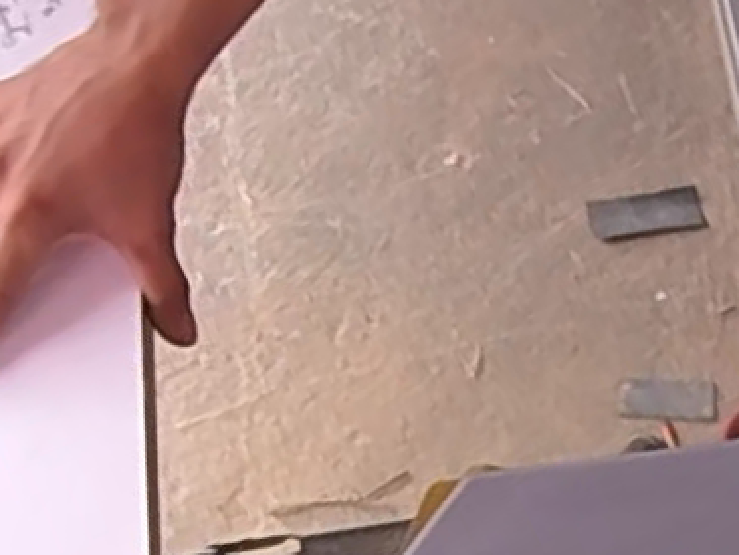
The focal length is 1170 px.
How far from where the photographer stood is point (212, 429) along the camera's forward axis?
4.740 ft

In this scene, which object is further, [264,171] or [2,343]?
[264,171]

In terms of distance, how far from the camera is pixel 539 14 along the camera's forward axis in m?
1.552

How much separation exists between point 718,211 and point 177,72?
41.46 inches

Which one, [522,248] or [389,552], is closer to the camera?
[389,552]

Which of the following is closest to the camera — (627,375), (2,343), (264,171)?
(2,343)

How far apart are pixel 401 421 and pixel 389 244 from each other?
0.730ft

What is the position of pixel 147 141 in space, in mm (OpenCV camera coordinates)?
(-98, -60, 527)

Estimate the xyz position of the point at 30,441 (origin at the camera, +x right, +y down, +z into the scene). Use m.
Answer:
(-0.150, 0.072, 0.539)

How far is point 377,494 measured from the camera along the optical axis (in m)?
1.380

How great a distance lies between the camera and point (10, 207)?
0.520 m

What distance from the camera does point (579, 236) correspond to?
4.759 ft

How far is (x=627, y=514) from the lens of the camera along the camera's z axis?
0.504 meters

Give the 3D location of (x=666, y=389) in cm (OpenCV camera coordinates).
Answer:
(35.4, 13.4, 138.2)

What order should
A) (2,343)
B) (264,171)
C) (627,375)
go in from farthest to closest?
(264,171)
(627,375)
(2,343)

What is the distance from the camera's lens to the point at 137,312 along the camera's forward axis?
0.549 metres

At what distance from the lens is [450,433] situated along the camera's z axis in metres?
1.399

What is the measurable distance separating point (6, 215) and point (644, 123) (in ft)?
3.577

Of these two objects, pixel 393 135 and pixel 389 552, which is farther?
pixel 393 135

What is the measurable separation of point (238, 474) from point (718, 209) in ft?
2.193

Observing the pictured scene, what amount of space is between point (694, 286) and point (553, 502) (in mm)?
951

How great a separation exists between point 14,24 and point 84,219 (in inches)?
5.13

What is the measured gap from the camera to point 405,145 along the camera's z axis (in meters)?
1.512
